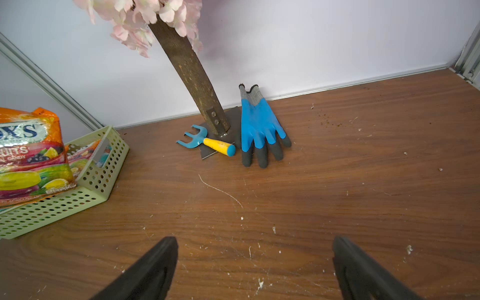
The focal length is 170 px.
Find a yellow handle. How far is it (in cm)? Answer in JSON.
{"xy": [225, 148], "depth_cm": 37.5}
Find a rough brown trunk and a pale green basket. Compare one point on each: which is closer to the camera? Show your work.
Rough brown trunk: pixel (175, 45), depth ≈ 30.4 cm
Pale green basket: pixel (67, 203), depth ≈ 39.2 cm
Depths: 30.4 < 39.2
Answer: rough brown trunk
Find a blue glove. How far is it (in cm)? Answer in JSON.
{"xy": [260, 125], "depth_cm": 39.9}
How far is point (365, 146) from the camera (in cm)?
31.5
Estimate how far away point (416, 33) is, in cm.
36.8
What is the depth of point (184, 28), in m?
0.267
